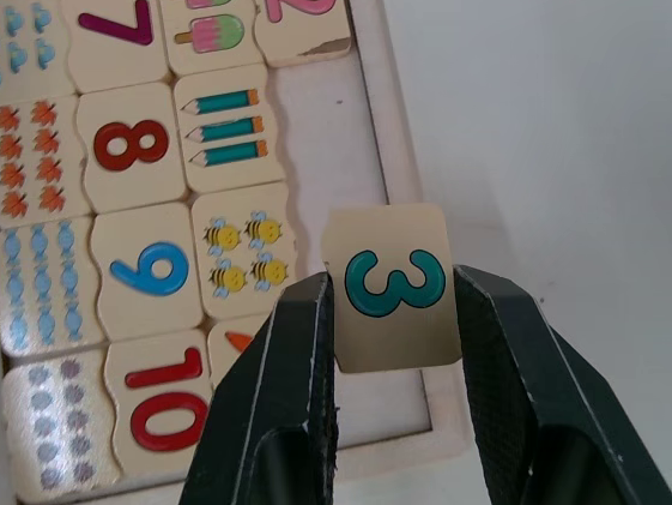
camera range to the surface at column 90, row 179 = 13.3 cm
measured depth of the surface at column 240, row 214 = 13.2 cm
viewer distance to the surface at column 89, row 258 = 13.0 cm
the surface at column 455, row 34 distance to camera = 14.3 cm
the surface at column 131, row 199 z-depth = 13.2 cm
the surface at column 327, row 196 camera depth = 13.4 cm
